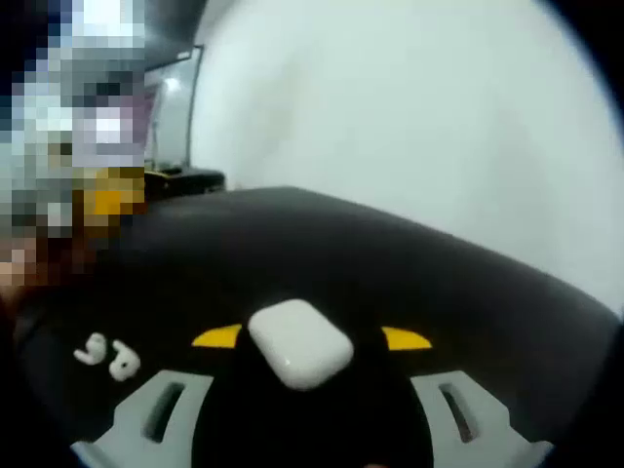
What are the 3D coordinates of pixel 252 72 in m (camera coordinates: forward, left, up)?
(0.733, 0.285, 0.785)

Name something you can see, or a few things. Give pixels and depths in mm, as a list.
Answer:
- white charging case (300, 345): 90 mm
- black table (409, 263): 224 mm

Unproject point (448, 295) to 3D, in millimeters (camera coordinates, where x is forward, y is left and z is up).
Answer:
(162, -132, -58)

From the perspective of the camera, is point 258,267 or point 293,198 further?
point 293,198

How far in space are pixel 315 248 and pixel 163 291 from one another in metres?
0.172

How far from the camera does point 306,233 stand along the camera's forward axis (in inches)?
11.37

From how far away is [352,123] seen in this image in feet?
1.559

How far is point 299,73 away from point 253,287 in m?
0.711

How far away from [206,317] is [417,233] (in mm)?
341

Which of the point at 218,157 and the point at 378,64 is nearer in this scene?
the point at 378,64

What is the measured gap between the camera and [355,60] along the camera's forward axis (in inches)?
15.83

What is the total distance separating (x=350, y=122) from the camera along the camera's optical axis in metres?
0.479

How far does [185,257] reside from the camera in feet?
0.631

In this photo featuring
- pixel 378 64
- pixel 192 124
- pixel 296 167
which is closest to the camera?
pixel 378 64

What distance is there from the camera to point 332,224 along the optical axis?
335 mm

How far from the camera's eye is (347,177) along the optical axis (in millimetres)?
535

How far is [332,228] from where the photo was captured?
1.046ft

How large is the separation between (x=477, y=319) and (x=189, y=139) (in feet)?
7.528
